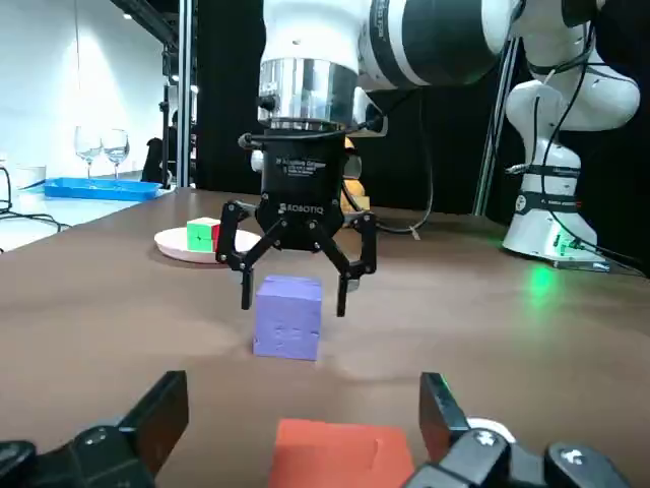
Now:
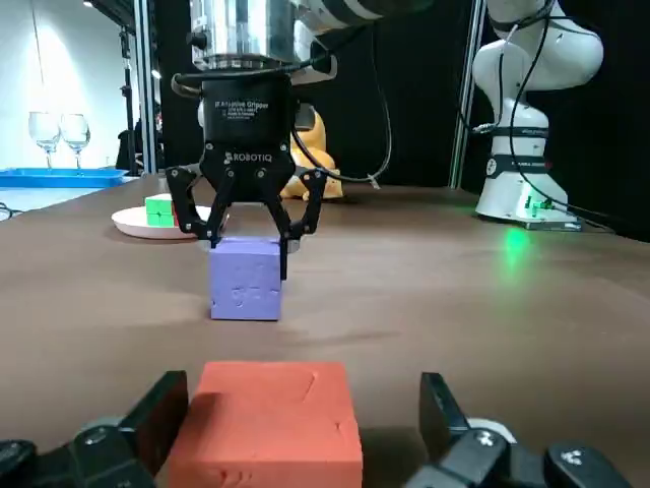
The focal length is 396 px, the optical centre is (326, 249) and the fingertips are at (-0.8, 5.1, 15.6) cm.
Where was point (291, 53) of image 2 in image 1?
[350, 117]
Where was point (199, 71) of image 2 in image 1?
[263, 129]
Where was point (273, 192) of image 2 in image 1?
[325, 240]
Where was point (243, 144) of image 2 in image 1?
[298, 198]
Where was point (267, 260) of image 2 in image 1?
[309, 305]
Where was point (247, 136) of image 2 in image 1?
[306, 189]
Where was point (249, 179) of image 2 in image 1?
[303, 227]
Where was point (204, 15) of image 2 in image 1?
[274, 82]
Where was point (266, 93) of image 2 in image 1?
[324, 153]
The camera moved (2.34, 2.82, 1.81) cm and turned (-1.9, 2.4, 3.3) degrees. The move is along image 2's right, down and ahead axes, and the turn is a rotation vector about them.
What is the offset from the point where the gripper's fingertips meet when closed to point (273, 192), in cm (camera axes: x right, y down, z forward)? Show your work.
Same point in image 1: (325, 240)
Lens distortion: small
Corrected for the turn = (325, 240) rotated by (1.9, -2.4, -3.3) degrees = (307, 227)
Parallax in y = 227 - 192 = 35 px
Pixels from centre = 227 - 249 = -22 px
Depth = (focal length * move down - pixels from centre * move ahead) / parallax = (396 * 2.82 - (-22) * 1.81) / 35 = (1116.72 - (-39.82)) / 35 = 1156.54 / 35 = 33.0 cm
Right of the camera = (x - centre x) * depth / focal length = (273 - 326) * 33.0 / 396 = -4.4 cm
Down from the camera = (y - centre y) * depth / focal length = (192 - 249) * 33.0 / 396 = -4.8 cm
From the fingertips = (right, down, depth) - fingertips = (-4.4, -4.8, 33.0) - (-0.8, 5.1, 15.6) = (-3.6, -9.9, 17.4) cm
Would the fingertips close on that exact spot? no
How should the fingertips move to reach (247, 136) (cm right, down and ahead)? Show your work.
Same point in image 1: (306, 189)
Lens distortion: small
Corrected for the turn = (306, 189) rotated by (1.9, -2.4, -3.3) degrees = (285, 177)
Parallax in y = 177 - 136 = 41 px
Pixels from centre = 177 - 249 = -72 px
Depth = (focal length * move down - pixels from centre * move ahead) / parallax = (396 * 2.82 - (-72) * 1.81) / 41 = (1116.72 - (-130.32)) / 41 = 1247.04 / 41 = 30.4 cm
Right of the camera = (x - centre x) * depth / focal length = (247 - 326) * 30.4 / 396 = -6.1 cm
Down from the camera = (y - centre y) * depth / focal length = (136 - 249) * 30.4 / 396 = -8.7 cm
From the fingertips = (right, down, depth) - fingertips = (-6.1, -8.7, 30.4) - (-0.8, 5.1, 15.6) = (-5.3, -13.8, 14.8) cm
Would the fingertips close on that exact spot? no
